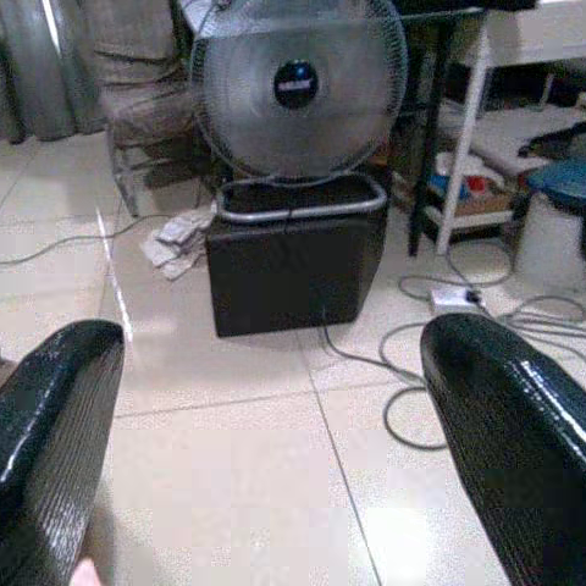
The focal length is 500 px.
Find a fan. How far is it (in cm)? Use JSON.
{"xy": [297, 82], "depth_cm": 96.8}
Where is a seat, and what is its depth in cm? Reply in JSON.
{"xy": [20, 424], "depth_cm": 6.5}
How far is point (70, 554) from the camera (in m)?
0.076
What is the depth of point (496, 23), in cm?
110.8
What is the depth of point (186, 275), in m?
1.487
